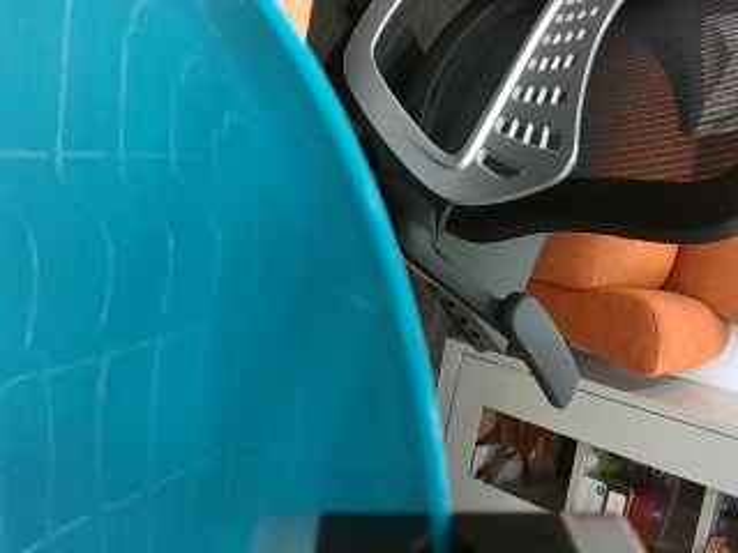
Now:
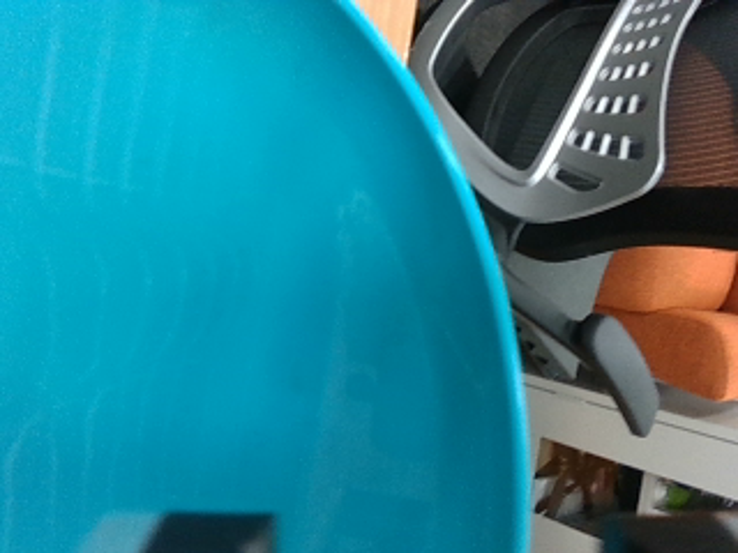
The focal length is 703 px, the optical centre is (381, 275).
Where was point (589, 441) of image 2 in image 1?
[528, 410]
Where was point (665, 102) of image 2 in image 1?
[583, 94]
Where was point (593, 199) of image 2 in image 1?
[514, 185]
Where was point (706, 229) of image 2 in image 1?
[612, 218]
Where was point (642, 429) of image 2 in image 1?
[560, 402]
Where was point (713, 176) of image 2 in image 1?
[622, 168]
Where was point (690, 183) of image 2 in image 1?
[600, 174]
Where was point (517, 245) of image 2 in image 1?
[447, 225]
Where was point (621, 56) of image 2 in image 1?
[550, 47]
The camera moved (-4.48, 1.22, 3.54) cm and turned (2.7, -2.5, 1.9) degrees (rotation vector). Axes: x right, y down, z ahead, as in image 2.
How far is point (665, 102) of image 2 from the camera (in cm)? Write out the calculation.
Same point in image 1: (583, 94)
Lens distortion: small
With the camera's turn undone = (583, 94) rotated by (-2.7, 2.5, -1.9) degrees = (609, 120)
Parallax in x = 609 - 665 = -56 px
Pixels from centre = 609 - 381 = 228 px
Depth = (focal length × move right - pixels from centre × move ahead) / parallax = (703 × (-4.48) - 228 × 3.54) / (-56) = (-3149.44 - 807.12) / (-56) = -3956.56 / (-56) = 70.7 cm
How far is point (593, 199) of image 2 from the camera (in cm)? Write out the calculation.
Same point in image 1: (514, 185)
Lens distortion: small
With the camera's turn undone = (514, 185) rotated by (-2.7, 2.5, -1.9) degrees = (543, 213)
Parallax in x = 543 - 593 = -50 px
Pixels from centre = 543 - 381 = 162 px
Depth = (focal length × move right - pixels from centre × move ahead) / parallax = (703 × (-4.48) - 162 × 3.54) / (-50) = (-3149.44 - 573.48) / (-50) = -3722.92 / (-50) = 74.5 cm
